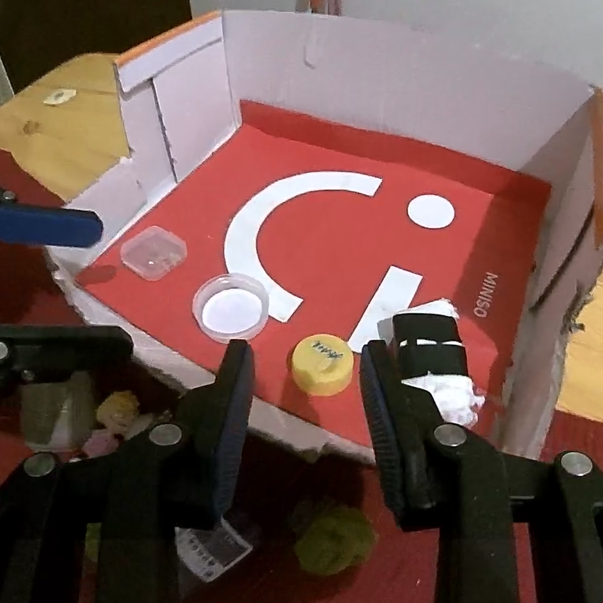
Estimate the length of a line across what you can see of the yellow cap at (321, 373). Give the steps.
Real span ≈ 3.1 cm
Endpoints: (321, 334), (321, 397)
Span in the image = 397 - 334 = 63 px
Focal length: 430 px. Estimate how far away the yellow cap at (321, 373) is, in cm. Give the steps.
Distance from the camera = focal length * real span / span in the image = 430 * 3.1 / 63 = 21.2 cm
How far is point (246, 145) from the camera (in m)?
0.348
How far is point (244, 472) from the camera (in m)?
0.180
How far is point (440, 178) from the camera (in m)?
0.301
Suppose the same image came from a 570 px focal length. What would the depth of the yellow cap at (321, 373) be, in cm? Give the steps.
Distance from the camera = focal length * real span / span in the image = 570 * 3.1 / 63 = 28.0 cm
